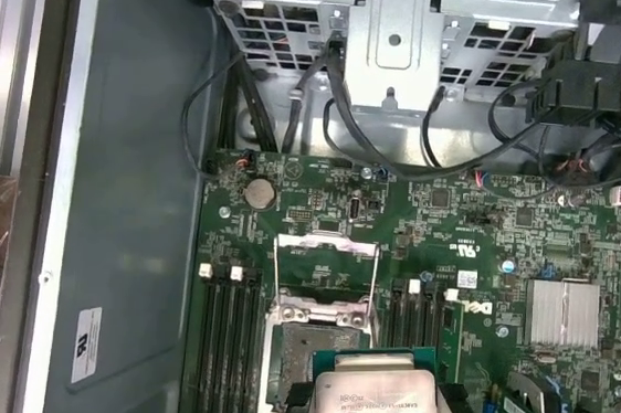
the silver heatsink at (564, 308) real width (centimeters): 4.6
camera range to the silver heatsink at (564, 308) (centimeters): 28.4
